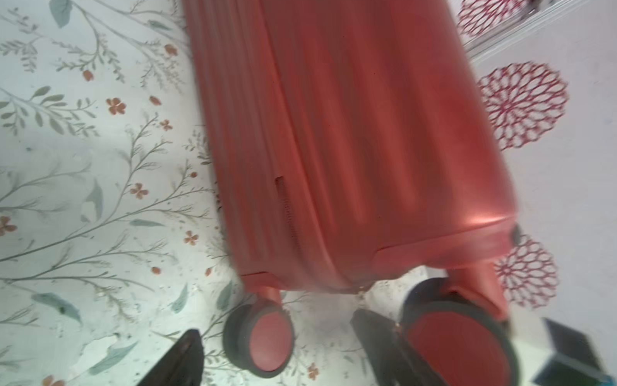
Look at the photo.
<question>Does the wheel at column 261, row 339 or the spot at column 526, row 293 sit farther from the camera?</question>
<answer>The spot at column 526, row 293 sits farther back.</answer>
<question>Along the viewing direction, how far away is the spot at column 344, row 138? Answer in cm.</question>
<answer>16.4 cm or so.</answer>
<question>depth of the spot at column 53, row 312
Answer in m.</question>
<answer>About 0.164 m.</answer>
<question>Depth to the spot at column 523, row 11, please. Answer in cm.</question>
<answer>Looks like 64.3 cm.</answer>
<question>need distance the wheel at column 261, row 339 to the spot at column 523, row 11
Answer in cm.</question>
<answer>approx 87.0 cm</answer>
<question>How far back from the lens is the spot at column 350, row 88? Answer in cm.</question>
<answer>I'd estimate 16.2 cm.</answer>
